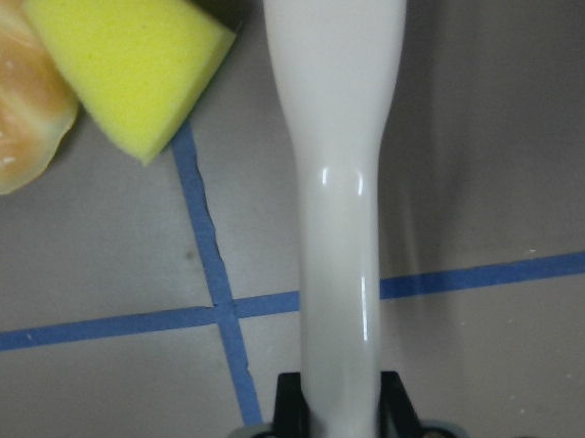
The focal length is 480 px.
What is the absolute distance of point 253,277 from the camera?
8.35 inches

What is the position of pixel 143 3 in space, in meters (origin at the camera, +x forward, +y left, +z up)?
(0.157, 0.048, 0.070)

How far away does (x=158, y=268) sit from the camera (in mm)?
215

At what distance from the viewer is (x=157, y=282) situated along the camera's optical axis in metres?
0.217

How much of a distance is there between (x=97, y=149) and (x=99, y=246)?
0.043 m

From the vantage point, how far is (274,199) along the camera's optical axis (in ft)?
0.659

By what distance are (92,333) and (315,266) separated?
14.8 centimetres

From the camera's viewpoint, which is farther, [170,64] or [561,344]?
[561,344]

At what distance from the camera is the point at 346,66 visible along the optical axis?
122mm

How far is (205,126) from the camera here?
0.195m

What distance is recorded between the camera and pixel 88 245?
0.215 m

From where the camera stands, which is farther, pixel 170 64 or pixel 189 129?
pixel 189 129

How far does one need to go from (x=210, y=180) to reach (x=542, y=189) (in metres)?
0.136

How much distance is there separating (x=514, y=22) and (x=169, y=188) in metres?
0.149

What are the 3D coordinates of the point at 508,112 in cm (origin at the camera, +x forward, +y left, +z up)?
(18.3, -8.3, 4.1)

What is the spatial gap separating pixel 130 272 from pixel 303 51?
0.139m

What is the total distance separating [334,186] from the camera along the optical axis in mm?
126

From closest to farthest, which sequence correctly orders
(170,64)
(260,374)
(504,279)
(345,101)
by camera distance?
(345,101) → (170,64) → (504,279) → (260,374)

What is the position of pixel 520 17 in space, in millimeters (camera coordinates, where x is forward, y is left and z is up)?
(173, -83, 73)

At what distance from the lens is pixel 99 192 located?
207 millimetres

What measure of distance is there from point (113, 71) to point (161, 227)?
7.0cm

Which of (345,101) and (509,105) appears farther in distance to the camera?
(509,105)

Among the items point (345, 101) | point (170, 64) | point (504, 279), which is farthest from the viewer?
point (504, 279)
